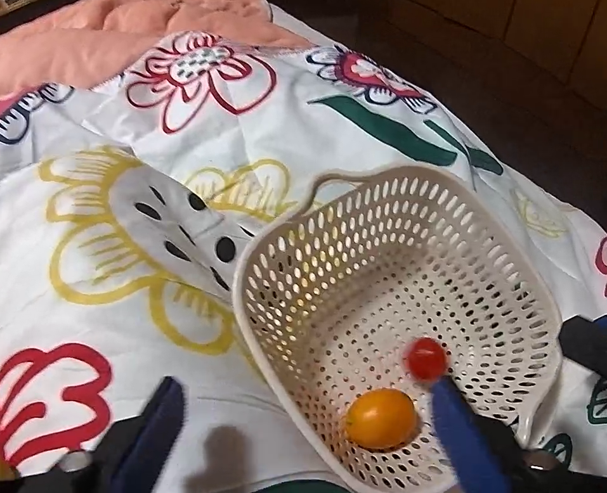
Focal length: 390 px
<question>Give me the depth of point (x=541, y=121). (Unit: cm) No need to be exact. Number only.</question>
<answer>146</answer>
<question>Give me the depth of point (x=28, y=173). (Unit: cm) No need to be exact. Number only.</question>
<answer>23</answer>
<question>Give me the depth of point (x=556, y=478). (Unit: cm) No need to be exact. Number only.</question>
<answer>6</answer>
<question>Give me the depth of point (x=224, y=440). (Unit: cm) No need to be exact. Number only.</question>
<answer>13</answer>
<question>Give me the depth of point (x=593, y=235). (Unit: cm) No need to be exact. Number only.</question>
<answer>35</answer>
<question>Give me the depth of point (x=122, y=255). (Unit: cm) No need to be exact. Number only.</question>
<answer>18</answer>
